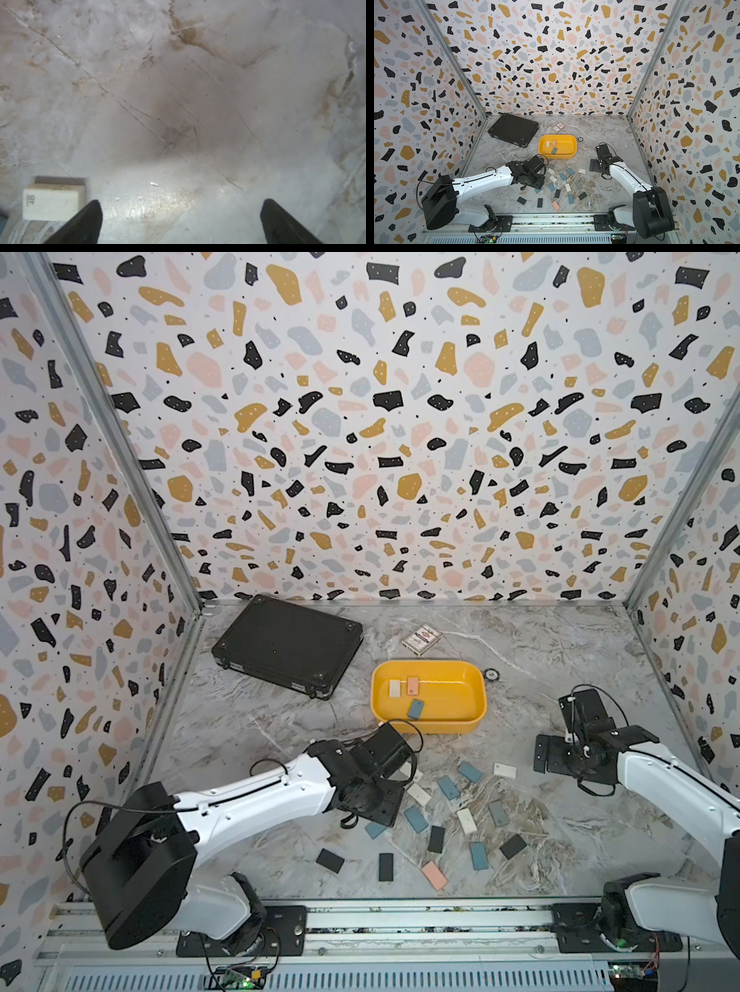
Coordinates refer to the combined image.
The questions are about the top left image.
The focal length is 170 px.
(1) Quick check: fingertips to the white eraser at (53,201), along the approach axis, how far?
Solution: Approximately 1.0 inches.
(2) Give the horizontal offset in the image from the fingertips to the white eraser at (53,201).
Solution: 4.0 inches to the left.
